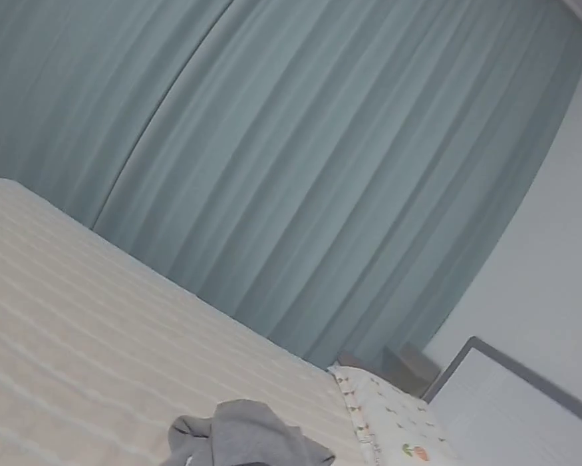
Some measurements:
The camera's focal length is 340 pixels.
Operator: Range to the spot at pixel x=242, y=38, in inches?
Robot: Around 59.8 inches.
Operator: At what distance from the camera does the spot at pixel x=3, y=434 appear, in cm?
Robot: It's roughly 26.4 centimetres from the lens.
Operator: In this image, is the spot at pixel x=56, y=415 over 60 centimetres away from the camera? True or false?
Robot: False.
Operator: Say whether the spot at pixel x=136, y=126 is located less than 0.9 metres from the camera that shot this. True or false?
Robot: False.
